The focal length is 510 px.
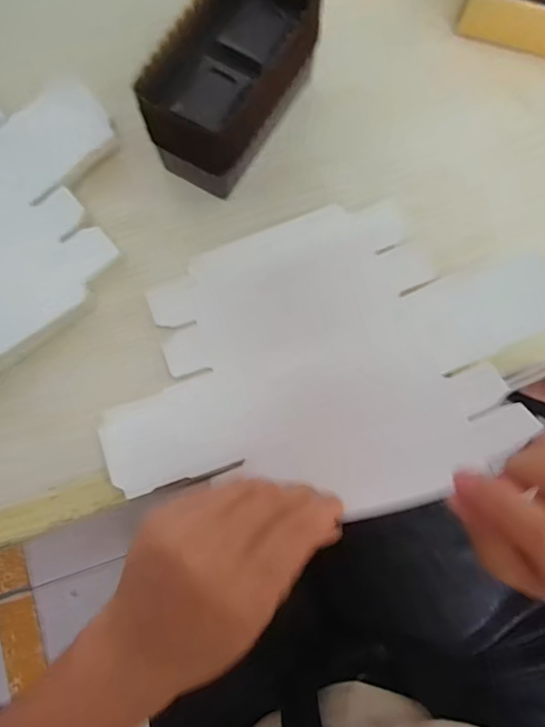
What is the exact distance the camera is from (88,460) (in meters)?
0.289

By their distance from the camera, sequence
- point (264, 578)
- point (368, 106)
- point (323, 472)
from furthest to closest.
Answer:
point (368, 106) → point (323, 472) → point (264, 578)

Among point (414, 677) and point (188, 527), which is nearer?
point (188, 527)

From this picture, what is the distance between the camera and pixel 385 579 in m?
0.384

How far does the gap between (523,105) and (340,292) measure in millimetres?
176

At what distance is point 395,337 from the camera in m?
0.308

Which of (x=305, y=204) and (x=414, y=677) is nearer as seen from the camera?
(x=305, y=204)

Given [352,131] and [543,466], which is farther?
[352,131]

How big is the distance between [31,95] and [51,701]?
345 mm

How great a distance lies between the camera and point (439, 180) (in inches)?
12.64

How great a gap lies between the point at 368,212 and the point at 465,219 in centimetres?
5.8

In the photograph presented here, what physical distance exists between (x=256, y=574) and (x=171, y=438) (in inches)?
4.25

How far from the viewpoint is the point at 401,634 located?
36.5 cm

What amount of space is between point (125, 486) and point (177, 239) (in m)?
0.147

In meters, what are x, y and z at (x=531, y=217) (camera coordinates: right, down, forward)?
(0.154, -0.085, 0.308)

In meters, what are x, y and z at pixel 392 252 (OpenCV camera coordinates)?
(0.071, -0.064, 0.303)

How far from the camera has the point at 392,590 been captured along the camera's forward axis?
38.0 centimetres

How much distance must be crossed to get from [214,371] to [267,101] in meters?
0.158

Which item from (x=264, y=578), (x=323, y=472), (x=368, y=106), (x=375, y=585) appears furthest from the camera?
(x=375, y=585)

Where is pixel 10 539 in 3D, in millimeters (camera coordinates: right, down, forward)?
(-139, 94, 261)

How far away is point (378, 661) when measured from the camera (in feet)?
1.184

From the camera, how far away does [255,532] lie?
0.642 feet

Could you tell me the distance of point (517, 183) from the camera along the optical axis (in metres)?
0.318
